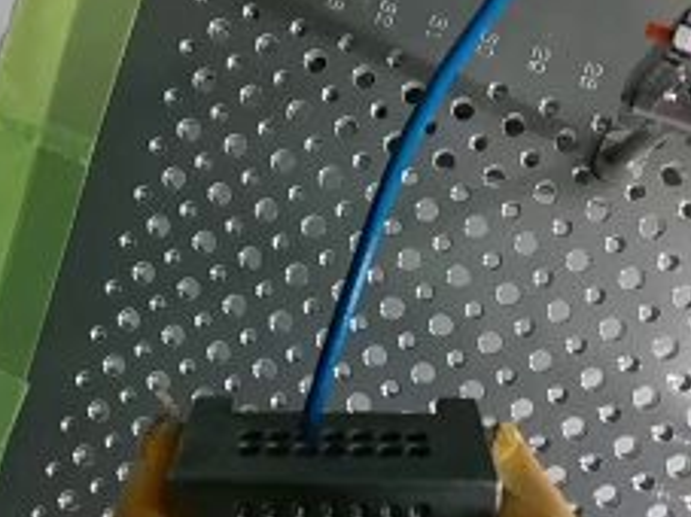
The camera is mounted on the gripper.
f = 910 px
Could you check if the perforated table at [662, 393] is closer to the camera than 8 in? no
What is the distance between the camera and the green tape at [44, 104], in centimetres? 37.4
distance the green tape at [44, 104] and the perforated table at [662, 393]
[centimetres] 26.7
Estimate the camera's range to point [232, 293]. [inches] 14.3
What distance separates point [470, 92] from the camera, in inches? 13.9
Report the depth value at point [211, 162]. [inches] 14.4
